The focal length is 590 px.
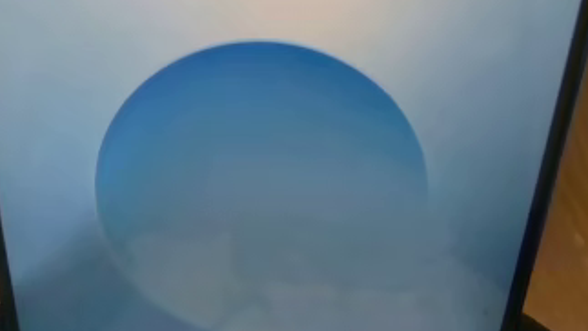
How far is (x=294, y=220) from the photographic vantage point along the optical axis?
0.079 m

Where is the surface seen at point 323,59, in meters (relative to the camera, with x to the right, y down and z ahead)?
(0.003, -0.013, 0.070)

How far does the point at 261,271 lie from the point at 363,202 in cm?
1.7

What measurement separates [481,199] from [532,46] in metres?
0.021

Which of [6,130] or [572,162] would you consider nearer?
[6,130]

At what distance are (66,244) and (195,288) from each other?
0.73 inches

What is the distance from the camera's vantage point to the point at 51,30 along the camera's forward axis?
6.8 centimetres

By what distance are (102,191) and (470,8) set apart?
5.1cm

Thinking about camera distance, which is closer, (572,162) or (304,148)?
(304,148)

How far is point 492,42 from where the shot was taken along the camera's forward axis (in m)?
0.070

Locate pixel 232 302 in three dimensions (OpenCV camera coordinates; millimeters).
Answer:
(-9, 19, 84)

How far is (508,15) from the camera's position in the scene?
0.069 m

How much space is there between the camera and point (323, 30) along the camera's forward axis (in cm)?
6.9

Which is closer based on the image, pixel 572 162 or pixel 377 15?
pixel 377 15

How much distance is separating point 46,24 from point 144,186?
2.3 centimetres

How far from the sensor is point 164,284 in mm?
82

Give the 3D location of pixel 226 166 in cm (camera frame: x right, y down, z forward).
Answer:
(-0.9, 0.0, 7.5)

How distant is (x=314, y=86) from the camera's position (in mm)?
72

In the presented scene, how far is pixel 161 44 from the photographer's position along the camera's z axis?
6.9 cm

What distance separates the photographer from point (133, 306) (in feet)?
0.274

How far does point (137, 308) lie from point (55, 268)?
0.013 meters
